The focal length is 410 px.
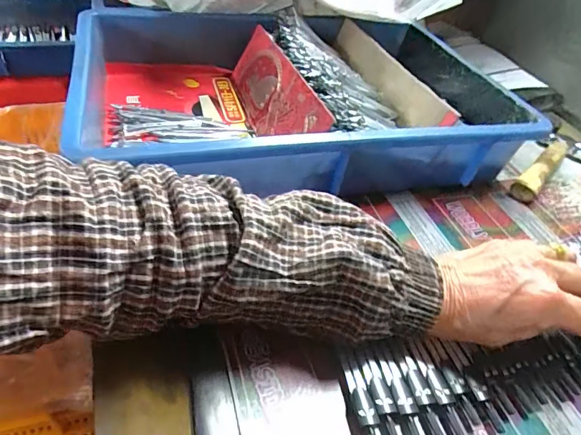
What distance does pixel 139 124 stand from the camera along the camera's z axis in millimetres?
428

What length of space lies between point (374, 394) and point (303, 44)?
361 mm

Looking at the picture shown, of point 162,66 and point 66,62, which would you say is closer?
point 162,66

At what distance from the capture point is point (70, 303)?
0.193m

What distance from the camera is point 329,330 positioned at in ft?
0.865

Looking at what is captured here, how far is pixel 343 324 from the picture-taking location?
260mm

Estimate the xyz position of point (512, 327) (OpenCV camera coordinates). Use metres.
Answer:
(0.138, 0.068, 0.263)

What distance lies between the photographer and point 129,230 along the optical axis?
21.1cm

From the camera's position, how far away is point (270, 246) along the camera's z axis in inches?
9.33

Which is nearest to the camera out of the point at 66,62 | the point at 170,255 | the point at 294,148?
the point at 170,255

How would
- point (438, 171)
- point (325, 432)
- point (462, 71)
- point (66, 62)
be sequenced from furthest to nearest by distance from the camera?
point (66, 62) → point (462, 71) → point (438, 171) → point (325, 432)

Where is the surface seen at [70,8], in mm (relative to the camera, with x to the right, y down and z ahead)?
(-483, -460, 877)

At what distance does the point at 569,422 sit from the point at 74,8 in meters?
1.063

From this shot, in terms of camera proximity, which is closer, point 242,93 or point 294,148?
point 294,148

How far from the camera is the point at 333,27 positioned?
1.757ft

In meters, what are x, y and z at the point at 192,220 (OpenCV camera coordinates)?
(-0.053, 0.002, 0.221)

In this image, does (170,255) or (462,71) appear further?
(462,71)

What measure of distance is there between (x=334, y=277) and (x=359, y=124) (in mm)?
169

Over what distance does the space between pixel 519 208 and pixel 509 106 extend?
0.105 metres

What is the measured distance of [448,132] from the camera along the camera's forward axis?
1.191 feet

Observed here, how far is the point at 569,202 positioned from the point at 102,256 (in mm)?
462

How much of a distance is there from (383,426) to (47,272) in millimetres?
204

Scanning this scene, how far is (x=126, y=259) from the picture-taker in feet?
0.674
